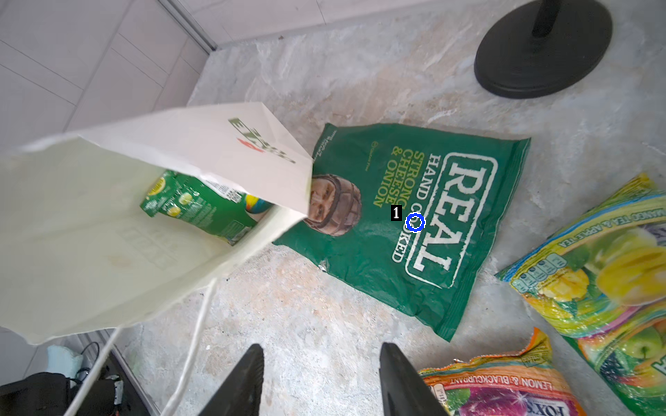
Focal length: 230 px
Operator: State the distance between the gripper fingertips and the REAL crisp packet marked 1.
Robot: ~8.4 inches.
